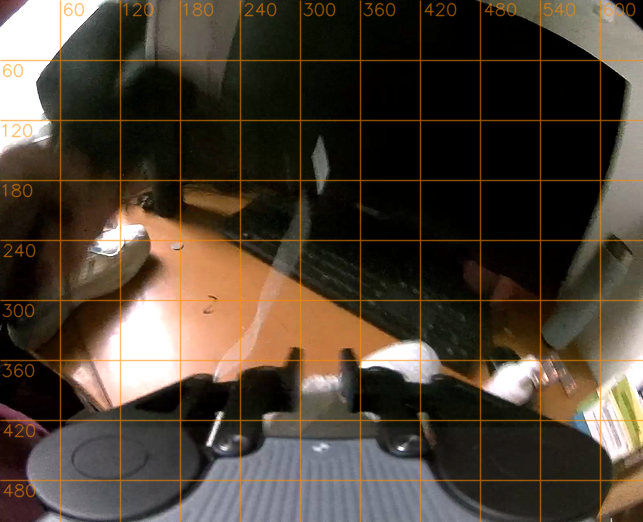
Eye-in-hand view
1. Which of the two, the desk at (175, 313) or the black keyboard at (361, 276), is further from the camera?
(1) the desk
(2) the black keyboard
(2) the black keyboard
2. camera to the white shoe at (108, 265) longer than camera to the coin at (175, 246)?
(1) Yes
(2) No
(2) No
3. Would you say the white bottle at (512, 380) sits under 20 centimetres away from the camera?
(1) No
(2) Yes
(1) No
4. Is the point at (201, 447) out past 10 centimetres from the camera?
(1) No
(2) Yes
(1) No
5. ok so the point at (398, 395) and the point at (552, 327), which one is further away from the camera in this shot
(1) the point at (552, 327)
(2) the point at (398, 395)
(1) the point at (552, 327)
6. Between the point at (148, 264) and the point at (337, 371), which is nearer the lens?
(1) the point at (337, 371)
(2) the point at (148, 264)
(1) the point at (337, 371)
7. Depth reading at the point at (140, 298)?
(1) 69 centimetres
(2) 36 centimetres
(2) 36 centimetres
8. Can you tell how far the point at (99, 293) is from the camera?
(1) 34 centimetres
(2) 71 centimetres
(1) 34 centimetres
